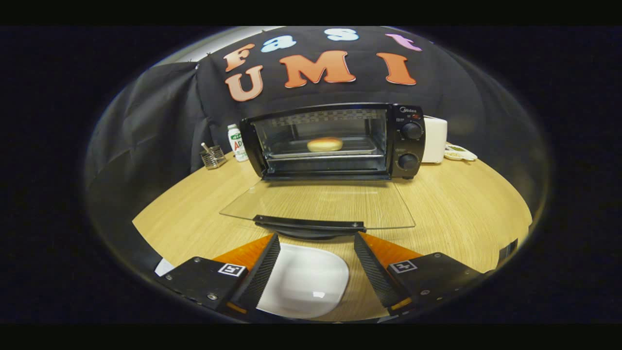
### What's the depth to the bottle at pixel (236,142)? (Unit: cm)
60.8 centimeters

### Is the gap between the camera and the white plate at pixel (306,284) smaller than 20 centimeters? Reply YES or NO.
YES

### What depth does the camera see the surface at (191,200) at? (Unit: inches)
15.4 inches

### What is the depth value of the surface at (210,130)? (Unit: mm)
1023 millimeters

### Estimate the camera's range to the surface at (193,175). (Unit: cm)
63.4 centimeters

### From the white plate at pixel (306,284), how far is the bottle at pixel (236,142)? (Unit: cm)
65.7 centimeters

